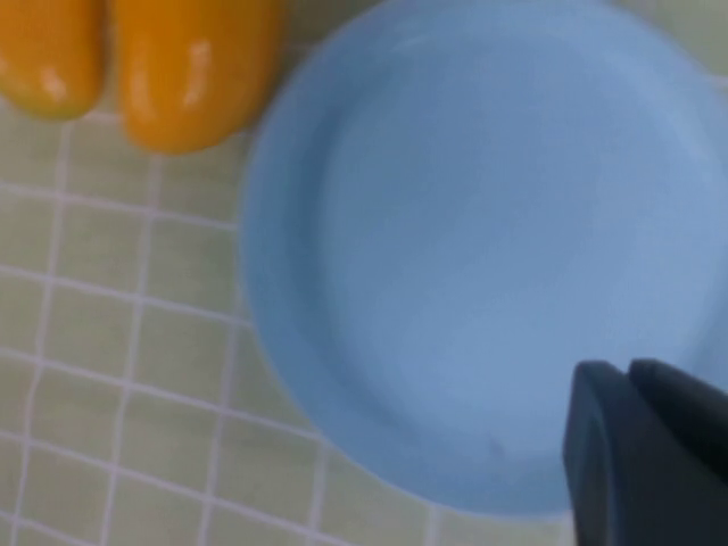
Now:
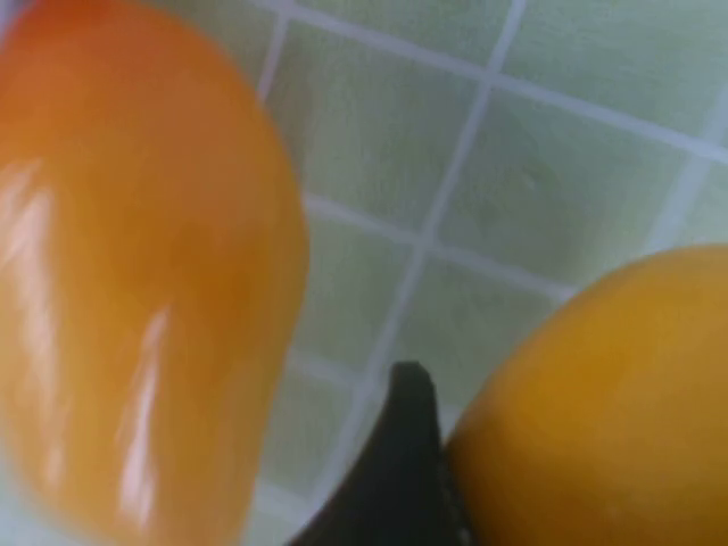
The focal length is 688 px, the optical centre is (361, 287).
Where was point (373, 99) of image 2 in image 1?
out of view
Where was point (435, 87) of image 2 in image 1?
out of view
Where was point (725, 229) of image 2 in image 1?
out of view
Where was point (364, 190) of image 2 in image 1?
out of view
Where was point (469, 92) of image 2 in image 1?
out of view
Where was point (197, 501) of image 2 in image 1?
[68, 68]
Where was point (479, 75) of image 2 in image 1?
out of view
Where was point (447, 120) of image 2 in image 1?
out of view
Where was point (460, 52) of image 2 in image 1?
out of view
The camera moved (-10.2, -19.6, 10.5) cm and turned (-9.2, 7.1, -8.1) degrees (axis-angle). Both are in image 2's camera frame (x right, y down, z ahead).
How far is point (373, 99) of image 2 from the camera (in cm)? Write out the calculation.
In image 1: out of view, so can't triangulate
Depth ≈ 17.2 cm
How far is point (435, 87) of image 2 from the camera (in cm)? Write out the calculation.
In image 1: out of view, so can't triangulate
Depth ≈ 16.9 cm
